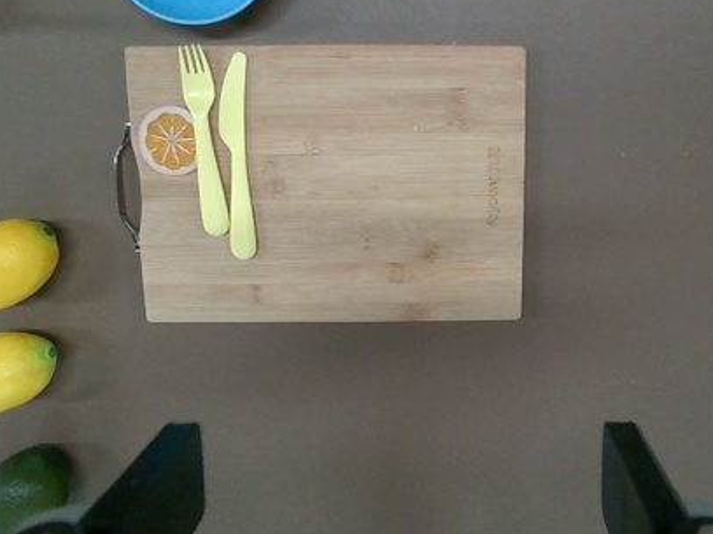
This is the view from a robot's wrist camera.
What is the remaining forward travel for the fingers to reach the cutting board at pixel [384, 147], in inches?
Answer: 16.2
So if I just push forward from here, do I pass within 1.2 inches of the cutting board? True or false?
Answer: False
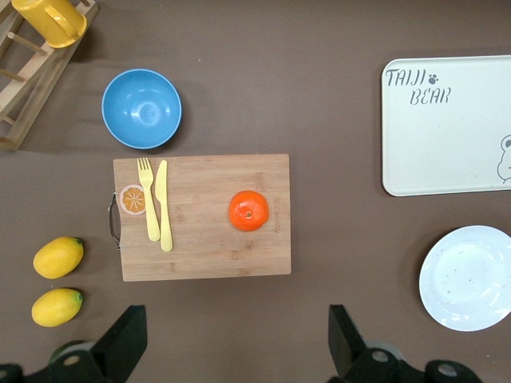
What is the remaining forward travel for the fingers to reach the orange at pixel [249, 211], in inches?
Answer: 14.9
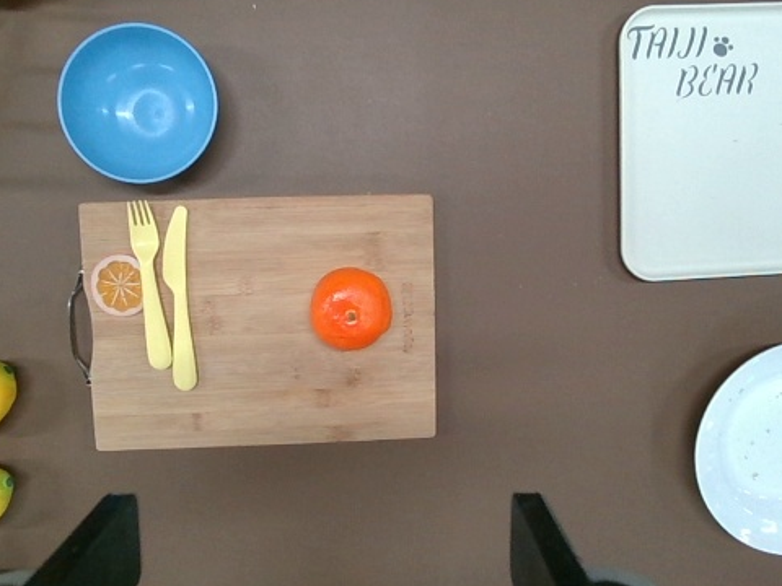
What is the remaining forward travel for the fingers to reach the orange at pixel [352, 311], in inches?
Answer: 15.1
